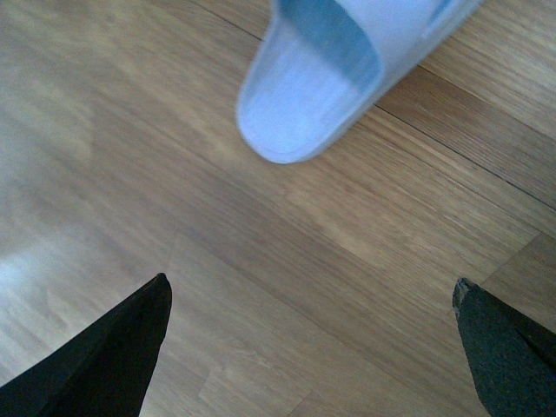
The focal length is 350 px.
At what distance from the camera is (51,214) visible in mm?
512

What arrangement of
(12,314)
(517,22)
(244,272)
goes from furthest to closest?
1. (12,314)
2. (244,272)
3. (517,22)

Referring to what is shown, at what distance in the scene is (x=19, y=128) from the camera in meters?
0.465

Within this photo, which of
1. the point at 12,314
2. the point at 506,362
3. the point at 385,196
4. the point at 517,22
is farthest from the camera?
the point at 12,314

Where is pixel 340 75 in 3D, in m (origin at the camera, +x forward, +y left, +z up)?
(0.227, -0.042, 0.091)

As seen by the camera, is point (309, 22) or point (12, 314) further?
point (12, 314)

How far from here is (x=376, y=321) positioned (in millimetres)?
329

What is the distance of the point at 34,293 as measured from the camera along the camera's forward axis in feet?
2.164

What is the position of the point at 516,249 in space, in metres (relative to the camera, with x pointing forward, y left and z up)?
(0.247, -0.172, -0.026)

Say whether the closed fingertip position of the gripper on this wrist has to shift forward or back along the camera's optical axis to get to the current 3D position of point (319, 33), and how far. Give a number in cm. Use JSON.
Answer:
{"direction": "forward", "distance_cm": 12.1}

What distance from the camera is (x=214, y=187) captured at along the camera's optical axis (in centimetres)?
34.6

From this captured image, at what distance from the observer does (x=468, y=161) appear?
0.237 m

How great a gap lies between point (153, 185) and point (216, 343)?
0.738 ft

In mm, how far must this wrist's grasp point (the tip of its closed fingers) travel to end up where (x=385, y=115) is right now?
185

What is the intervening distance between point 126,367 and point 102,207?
41.3 centimetres

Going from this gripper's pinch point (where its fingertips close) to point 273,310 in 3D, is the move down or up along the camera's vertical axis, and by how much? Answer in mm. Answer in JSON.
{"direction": "down", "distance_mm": 87}

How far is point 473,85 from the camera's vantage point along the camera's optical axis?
0.713 feet

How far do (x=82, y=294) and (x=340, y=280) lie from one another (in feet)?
1.508

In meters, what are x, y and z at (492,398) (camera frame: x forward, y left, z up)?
(0.082, -0.051, -0.044)

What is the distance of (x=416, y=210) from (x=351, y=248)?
68mm

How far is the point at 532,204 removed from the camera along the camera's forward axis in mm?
231

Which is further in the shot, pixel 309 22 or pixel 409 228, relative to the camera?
pixel 409 228

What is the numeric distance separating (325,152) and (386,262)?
0.109 meters

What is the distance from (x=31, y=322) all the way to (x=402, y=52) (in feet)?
2.776

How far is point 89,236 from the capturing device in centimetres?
48.6

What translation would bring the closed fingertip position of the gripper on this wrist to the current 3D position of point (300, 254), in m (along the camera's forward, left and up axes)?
(0.235, -0.013, -0.018)

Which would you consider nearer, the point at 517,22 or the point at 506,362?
the point at 506,362
